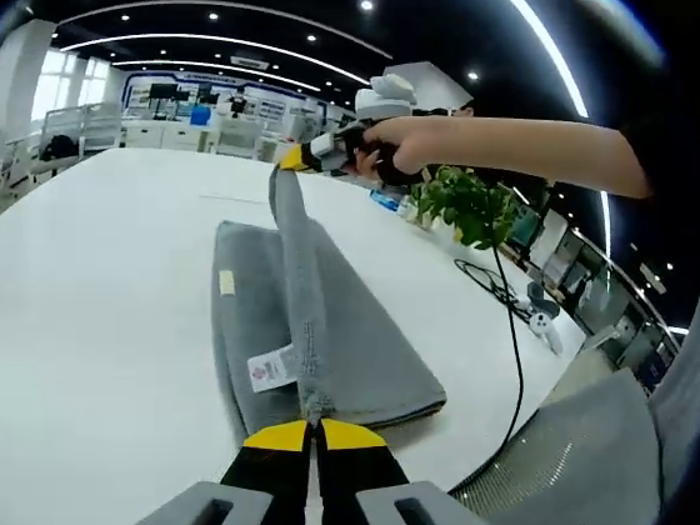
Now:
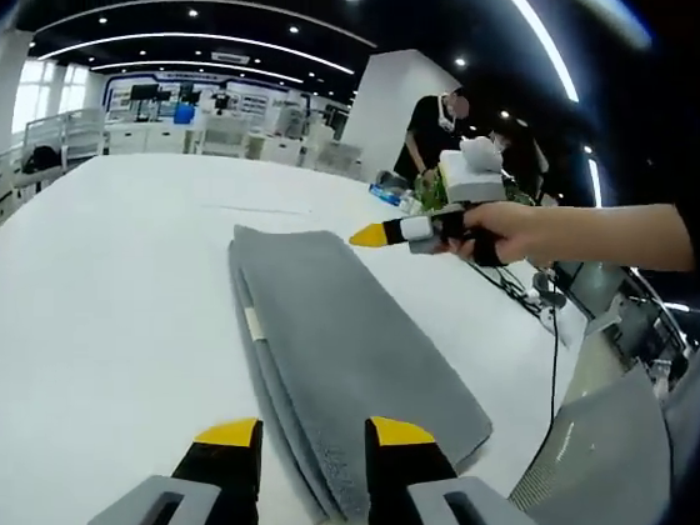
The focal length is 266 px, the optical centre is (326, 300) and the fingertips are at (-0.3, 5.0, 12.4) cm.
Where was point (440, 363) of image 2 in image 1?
[402, 344]
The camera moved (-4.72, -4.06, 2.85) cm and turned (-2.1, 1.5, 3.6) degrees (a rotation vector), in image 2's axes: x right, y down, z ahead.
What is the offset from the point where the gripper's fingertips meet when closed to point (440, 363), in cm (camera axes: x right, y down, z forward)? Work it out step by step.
Match in image 1: (402, 344)
Lens distortion: too large to triangulate
Estimated depth ≈ 25.7 cm
Right of the camera ≈ 12.1 cm
Down from the camera ≈ 6.6 cm
Offset = (right, down, depth) - fingertips = (12.1, 6.6, 25.7) - (-0.3, 5.0, 12.4) = (12.4, 1.6, 13.3) cm
If I closed now, would that point be between the fingertips? no
